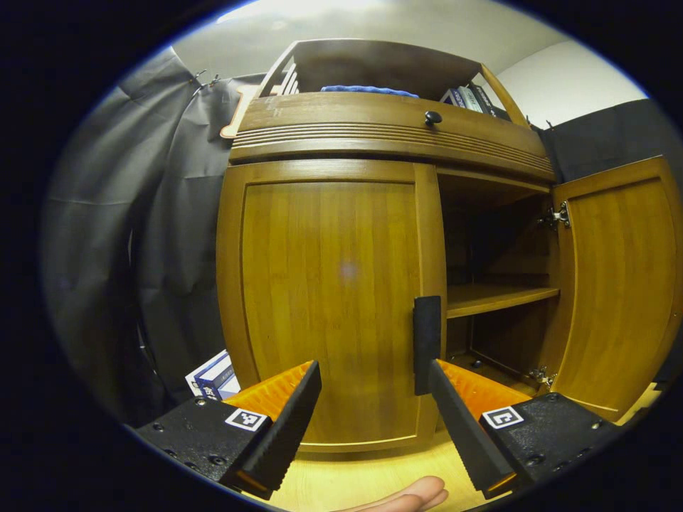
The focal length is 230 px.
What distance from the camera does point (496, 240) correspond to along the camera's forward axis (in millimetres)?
481

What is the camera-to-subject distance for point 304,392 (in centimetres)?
11.0

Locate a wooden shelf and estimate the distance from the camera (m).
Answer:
[499, 297], 0.302 m

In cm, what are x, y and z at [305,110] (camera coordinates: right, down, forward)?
(-6.2, -24.0, 26.7)

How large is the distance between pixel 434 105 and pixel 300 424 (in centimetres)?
46.7

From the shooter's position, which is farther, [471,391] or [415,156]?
[415,156]

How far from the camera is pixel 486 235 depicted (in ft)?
1.72

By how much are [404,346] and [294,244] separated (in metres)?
0.19

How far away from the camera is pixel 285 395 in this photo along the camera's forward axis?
0.10m

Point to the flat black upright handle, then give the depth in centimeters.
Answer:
(425, 345), 21.2 centimeters

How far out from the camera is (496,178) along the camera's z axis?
276mm

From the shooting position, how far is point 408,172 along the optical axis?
26.0cm

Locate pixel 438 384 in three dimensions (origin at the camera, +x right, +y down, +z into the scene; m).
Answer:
(0.058, 0.093, 0.112)

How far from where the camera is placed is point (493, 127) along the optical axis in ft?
0.91

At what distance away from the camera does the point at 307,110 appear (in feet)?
0.88

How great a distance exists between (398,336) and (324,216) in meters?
0.18

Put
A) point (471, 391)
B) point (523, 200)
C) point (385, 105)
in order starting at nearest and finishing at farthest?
point (471, 391) < point (385, 105) < point (523, 200)

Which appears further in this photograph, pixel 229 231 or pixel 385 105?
pixel 385 105

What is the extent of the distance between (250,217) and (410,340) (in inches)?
9.88

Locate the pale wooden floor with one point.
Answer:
(361, 476)
